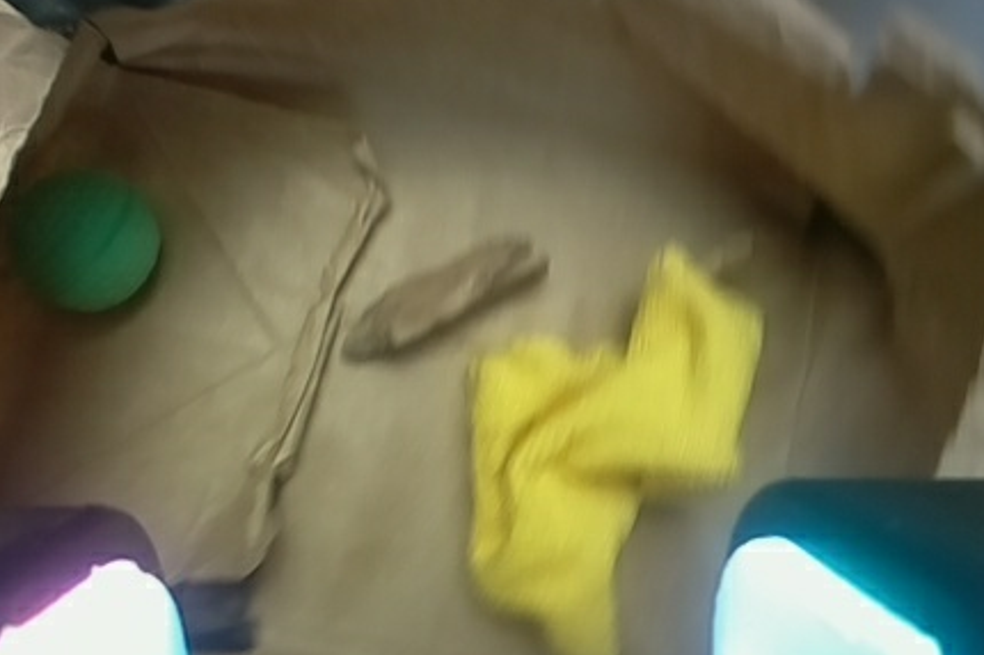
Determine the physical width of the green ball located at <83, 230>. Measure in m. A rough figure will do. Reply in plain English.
For the green ball located at <83, 230>, the width is 0.04 metres.
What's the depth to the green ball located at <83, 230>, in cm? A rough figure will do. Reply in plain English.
Along the camera's viewing axis, the green ball located at <83, 230> is 21 centimetres out.
